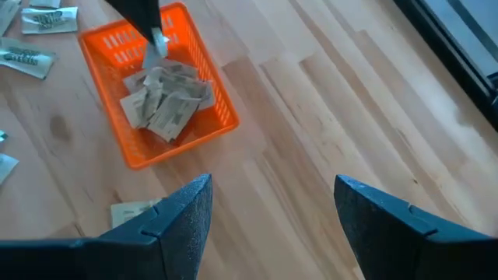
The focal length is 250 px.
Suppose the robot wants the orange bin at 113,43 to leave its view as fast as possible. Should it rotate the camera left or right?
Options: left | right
right
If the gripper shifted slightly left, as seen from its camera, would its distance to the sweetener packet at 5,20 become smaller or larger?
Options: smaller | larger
smaller
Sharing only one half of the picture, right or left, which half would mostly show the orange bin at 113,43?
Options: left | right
left
